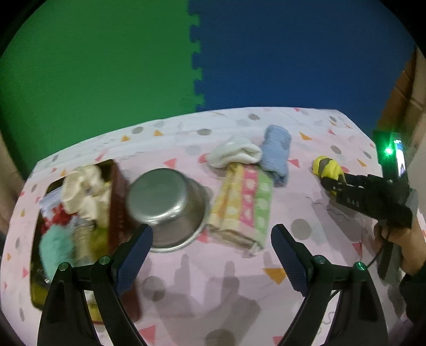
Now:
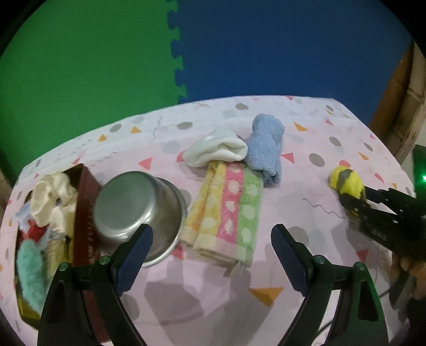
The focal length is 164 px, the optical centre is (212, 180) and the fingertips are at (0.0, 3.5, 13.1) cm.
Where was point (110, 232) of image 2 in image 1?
[143, 219]
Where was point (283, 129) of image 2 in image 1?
[290, 138]
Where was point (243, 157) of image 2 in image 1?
[258, 160]
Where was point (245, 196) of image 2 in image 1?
[259, 192]
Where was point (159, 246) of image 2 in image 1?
[186, 232]
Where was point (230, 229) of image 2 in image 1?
[248, 216]
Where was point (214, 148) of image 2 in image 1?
[235, 152]
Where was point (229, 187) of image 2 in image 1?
[246, 184]
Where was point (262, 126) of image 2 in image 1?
[273, 135]
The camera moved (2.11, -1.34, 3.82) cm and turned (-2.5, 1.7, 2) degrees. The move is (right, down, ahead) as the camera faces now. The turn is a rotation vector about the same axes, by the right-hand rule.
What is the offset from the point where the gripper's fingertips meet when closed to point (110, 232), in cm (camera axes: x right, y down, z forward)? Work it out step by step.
Same point in image 1: (143, 219)
Lens distortion: too large to triangulate
Estimated depth ~ 13.4 cm
Right of the camera ~ -10.1 cm
Down from the camera ~ 5.2 cm
From the fingertips = (right, down, depth) - fingertips = (-10.1, 5.2, 13.4) - (0.0, 3.5, 13.1) = (-10.1, 1.7, 0.3) cm
Between the fingers? no
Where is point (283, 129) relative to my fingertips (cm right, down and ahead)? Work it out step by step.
Same point in image 1: (290, 138)
Lens distortion: too large to triangulate
Estimated depth ~ 22.5 cm
Right of the camera ~ 10.8 cm
Down from the camera ~ -7.7 cm
From the fingertips = (right, down, depth) - fingertips = (10.8, -7.7, 22.5) - (0.0, 3.5, 13.1) = (10.8, -11.2, 9.4) cm
Between the fingers? no
